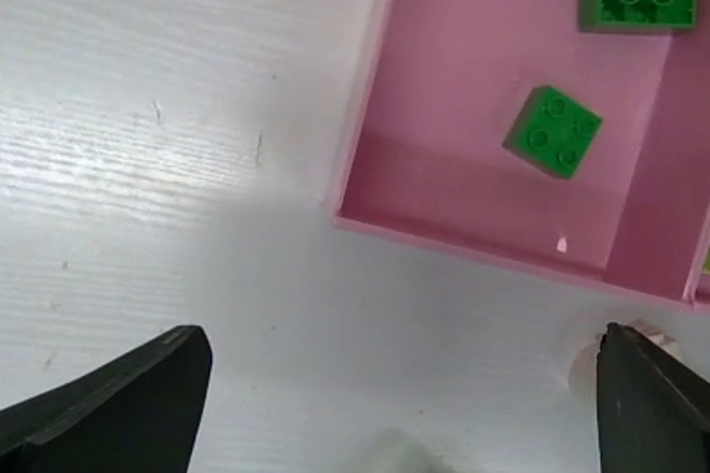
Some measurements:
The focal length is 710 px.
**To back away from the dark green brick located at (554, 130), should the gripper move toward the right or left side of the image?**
left

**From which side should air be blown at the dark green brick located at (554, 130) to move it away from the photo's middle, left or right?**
left

